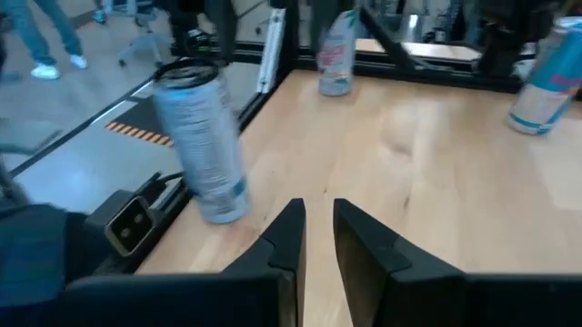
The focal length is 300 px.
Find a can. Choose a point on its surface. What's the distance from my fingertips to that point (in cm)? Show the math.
Where the fingertips would meet: pixel (318, 213), depth ≈ 10.9 cm
Can: pixel (201, 144), depth ≈ 24.2 cm
Forward = object depth - fingertip depth = 24.2 - 10.9 = 13.3 cm
Right of the fingertips ≈ -8.3 cm
Down from the fingertips ≈ -3.3 cm
Straight-line distance = sqrt(forward^2 + right^2 + down^2) = sqrt(13.3^2 + (-8.3)^2 + (-3.3)^2) = 16.0 cm
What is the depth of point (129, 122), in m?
1.96
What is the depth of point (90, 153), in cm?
172.8
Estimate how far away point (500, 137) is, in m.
0.39
